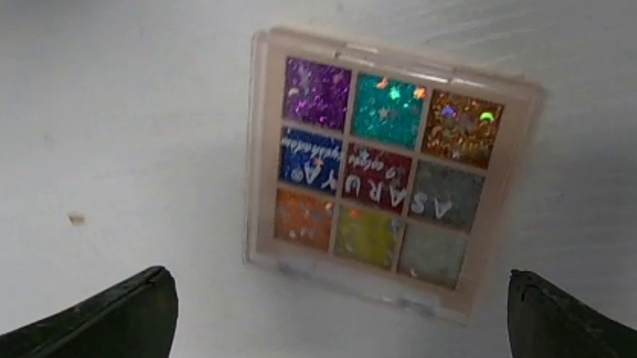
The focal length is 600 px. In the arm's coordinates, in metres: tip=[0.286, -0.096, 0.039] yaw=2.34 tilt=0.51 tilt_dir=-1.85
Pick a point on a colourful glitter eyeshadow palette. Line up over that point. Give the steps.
Colourful glitter eyeshadow palette: pixel (387, 150)
Spot straight below the gripper: (369, 233)
Gap right in the image ~ 0.006 m
Gap up in the image ~ 0.026 m
Image right, in the arm's axes = (cos(yaw), sin(yaw)) = (cos(2.34), sin(2.34)) = (-0.696, 0.718)
Image up, in the arm's axes = (-sin(yaw), cos(yaw)) = (-0.718, -0.696)
Move = gap right * image right + gap up * image up = 0.006 * (-0.696, 0.718) + 0.026 * (-0.718, -0.696) = (-0.023, -0.014) m
New position = tip + move = (0.286, -0.096) + (-0.023, -0.014) = (0.263, -0.110) m
Length of the move = sqrt((-0.023)**2 + (-0.014)**2) = 0.027 m
Lined up before the move (within 0.02 m)? 0.027 >= 0.02, so no
